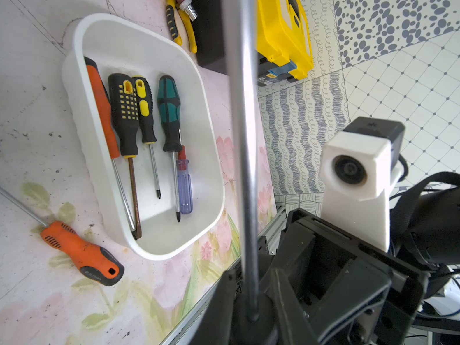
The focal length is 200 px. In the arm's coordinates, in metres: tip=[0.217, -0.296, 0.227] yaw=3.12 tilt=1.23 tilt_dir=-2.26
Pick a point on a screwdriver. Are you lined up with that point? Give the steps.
Screwdriver: at (99, 266)
Spot straight below the gripper: (66, 266)
Offset right in the image ≈ 0.018 m
Offset up in the image ≈ -0.001 m
Image right, in the arm's axes = (cos(yaw), sin(yaw)) = (cos(3.12), sin(3.12)) = (-1.000, 0.022)
Image up, in the arm's axes = (-sin(yaw), cos(yaw)) = (-0.022, -1.000)
Move = offset right · image right + offset up · image up = 0.018 · (-1.000, 0.022) + (-0.001) · (-0.022, -1.000) = (-0.018, 0.001) m
Target = tip + move = (0.217, -0.296) + (-0.018, 0.001) = (0.199, -0.295) m
Distance to move = √((-0.018)² + 0.001²) = 0.018 m
Lined up (within 0.02 m)? 0.018 < 0.02, so yes
